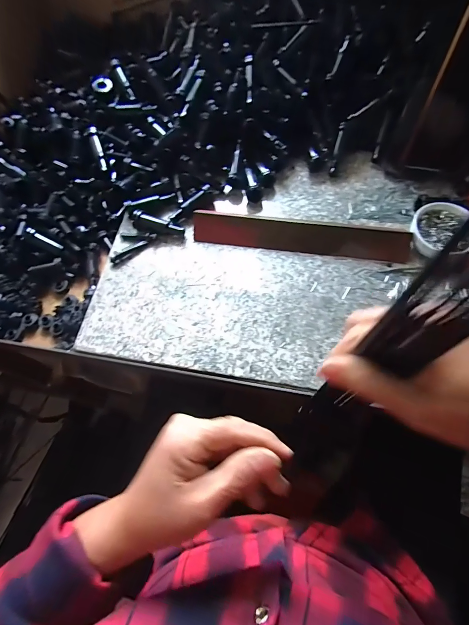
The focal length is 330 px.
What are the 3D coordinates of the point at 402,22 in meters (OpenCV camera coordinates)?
(0.211, -0.366, 0.415)

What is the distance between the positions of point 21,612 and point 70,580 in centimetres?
4.2

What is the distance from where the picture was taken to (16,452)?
1128mm

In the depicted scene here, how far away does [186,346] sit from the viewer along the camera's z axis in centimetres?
36.4

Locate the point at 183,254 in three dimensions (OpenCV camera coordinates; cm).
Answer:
(-6.5, -7.4, 41.8)

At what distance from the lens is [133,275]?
1.336 feet

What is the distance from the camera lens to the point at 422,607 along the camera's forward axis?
344 millimetres

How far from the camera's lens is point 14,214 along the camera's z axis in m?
0.42

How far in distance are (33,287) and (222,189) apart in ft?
0.91

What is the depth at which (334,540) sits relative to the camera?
372mm

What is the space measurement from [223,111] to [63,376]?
0.60m

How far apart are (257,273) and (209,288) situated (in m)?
0.06

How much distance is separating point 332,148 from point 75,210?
367 millimetres

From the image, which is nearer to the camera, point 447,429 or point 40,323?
point 447,429

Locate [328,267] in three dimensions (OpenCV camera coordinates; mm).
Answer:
(115, -54, 396)

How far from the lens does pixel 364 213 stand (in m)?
0.43

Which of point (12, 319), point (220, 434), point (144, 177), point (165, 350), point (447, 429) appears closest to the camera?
point (447, 429)

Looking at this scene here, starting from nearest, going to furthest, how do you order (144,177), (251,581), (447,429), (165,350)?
(447,429) < (251,581) < (165,350) < (144,177)

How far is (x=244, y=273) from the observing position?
1.303 feet

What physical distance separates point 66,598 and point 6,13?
760mm

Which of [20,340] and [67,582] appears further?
[20,340]

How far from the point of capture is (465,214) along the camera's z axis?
38.6 centimetres

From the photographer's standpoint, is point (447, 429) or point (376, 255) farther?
point (376, 255)
